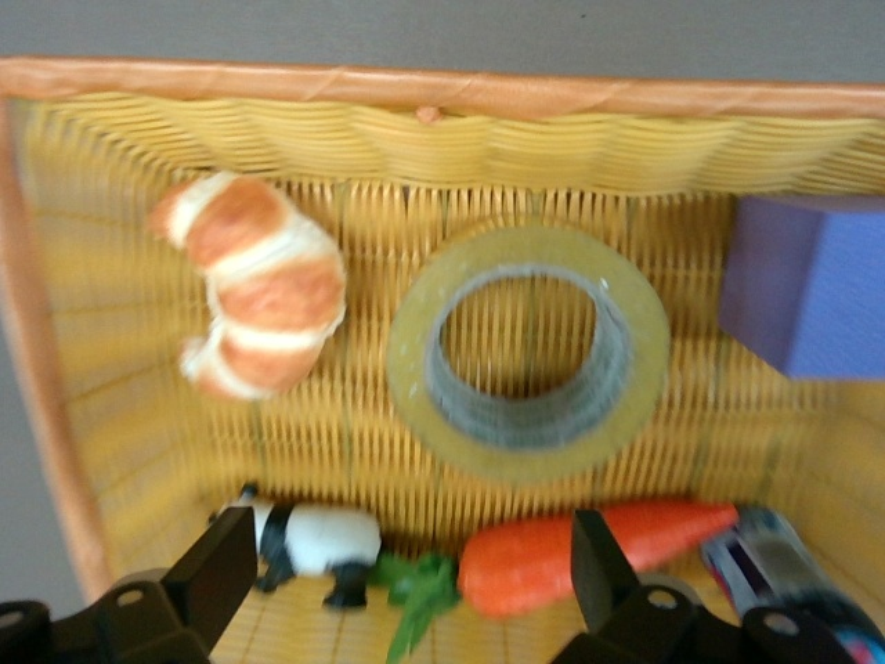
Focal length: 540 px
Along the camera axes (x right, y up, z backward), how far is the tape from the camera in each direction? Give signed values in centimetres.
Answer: (4.7, -4.3, -23.5)
